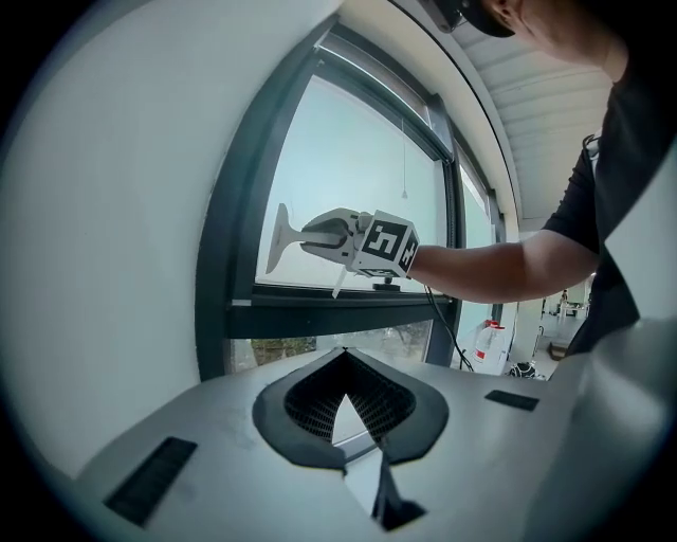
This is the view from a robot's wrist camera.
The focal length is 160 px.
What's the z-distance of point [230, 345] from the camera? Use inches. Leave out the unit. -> 10.3
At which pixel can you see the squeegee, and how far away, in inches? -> [282, 238], 12.2 inches
